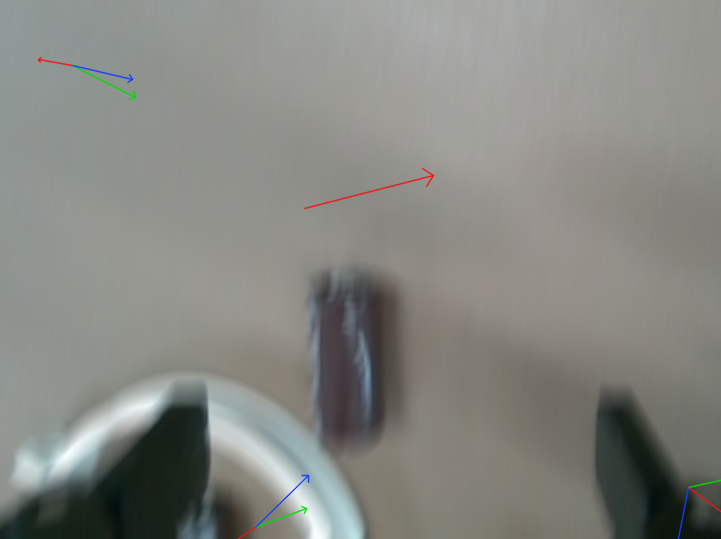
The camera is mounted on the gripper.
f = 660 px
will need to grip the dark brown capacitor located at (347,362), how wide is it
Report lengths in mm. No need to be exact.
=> Around 28 millimetres.
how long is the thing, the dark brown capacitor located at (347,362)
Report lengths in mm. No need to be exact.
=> Around 65 millimetres.
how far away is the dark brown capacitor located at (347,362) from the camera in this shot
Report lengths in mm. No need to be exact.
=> Around 256 millimetres.
